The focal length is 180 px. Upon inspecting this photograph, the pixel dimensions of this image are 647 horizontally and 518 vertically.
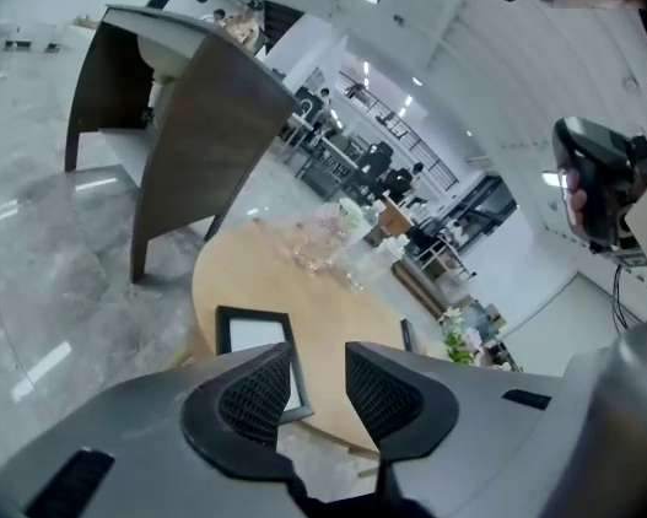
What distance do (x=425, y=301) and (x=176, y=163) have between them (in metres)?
3.525

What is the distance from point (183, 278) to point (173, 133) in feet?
1.832

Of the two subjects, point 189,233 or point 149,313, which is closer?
point 149,313

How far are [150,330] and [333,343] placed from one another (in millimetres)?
570

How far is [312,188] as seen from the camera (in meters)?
3.037

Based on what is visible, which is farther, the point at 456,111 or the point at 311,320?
the point at 456,111

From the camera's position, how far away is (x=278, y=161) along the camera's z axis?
2819 millimetres

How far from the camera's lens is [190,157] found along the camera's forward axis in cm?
35.8

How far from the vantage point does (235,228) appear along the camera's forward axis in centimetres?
35.6

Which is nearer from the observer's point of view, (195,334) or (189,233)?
(195,334)

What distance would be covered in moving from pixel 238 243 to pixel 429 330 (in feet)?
9.575

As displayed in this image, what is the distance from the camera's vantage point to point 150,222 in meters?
0.385

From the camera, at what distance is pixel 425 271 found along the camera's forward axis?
12.419 ft

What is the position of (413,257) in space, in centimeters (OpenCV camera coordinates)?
(197.9, -3.2, 390.5)

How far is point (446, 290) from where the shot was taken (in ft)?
12.832

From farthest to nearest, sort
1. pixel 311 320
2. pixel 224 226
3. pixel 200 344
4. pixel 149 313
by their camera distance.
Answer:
1. pixel 224 226
2. pixel 149 313
3. pixel 311 320
4. pixel 200 344

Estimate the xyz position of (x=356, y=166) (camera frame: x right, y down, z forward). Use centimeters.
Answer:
(52.9, -145.8, 272.1)

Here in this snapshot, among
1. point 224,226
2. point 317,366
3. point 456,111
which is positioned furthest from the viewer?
point 456,111

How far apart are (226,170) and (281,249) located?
367 millimetres

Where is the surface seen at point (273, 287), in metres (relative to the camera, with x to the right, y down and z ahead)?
(-0.091, 0.053, 0.328)

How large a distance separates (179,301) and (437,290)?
416.3 centimetres

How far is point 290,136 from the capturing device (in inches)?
105.58

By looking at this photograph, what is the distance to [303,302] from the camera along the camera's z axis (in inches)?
14.07
